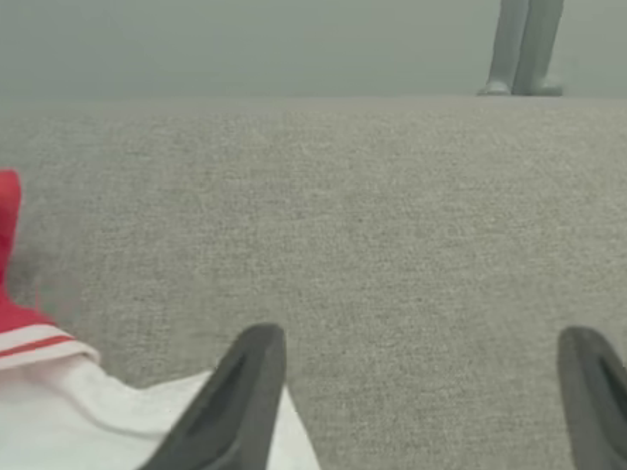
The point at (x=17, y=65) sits 64.7 cm from the camera.
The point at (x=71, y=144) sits 30.5 cm from the camera.
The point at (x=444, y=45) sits 69.5 cm from the camera.
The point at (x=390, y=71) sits 70.3 cm from the camera.
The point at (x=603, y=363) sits 8.9 cm from the camera.
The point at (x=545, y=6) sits 68.9 cm from the camera.
